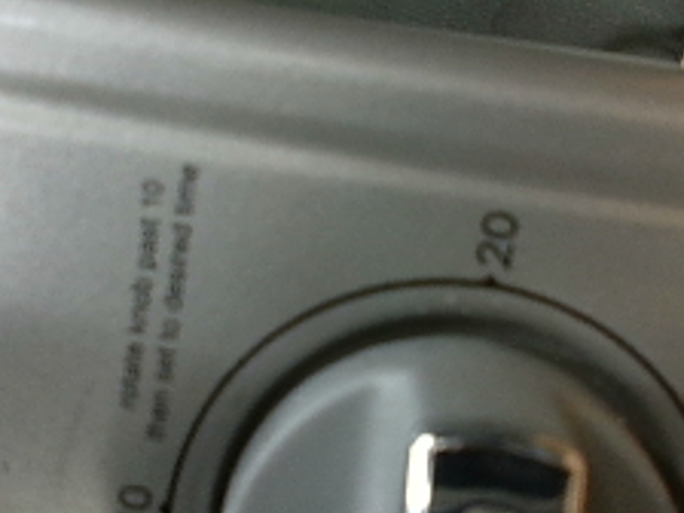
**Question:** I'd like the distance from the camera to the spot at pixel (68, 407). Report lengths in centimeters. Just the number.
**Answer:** 7.3

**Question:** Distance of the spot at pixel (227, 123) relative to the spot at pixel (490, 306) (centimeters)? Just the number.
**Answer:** 2.4

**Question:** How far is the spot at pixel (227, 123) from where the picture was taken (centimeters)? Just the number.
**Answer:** 6.9

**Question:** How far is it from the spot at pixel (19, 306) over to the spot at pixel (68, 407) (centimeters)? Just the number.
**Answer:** 0.9

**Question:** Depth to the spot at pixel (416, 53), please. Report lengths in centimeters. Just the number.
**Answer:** 6.8

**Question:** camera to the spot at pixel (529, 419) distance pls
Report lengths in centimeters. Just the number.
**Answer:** 6.6

